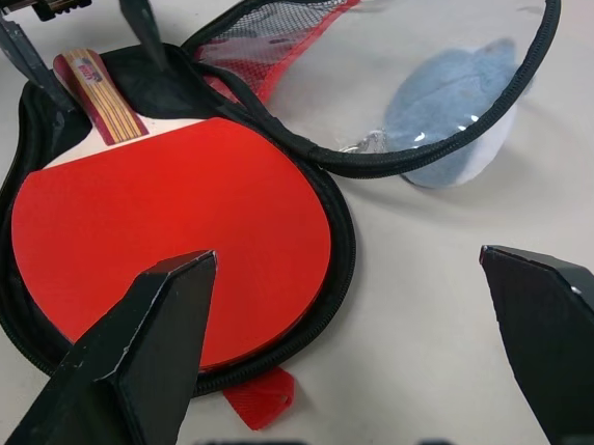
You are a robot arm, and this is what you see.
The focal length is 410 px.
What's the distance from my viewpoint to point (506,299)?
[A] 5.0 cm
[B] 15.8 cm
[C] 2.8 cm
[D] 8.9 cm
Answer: [D]
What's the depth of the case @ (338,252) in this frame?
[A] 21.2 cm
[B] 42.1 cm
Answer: [A]
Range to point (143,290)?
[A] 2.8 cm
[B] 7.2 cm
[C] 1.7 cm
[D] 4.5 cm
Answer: [B]
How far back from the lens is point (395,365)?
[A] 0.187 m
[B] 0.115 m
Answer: [A]
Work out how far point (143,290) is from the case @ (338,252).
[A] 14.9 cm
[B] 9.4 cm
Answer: [A]
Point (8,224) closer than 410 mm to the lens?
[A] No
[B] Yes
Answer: [B]
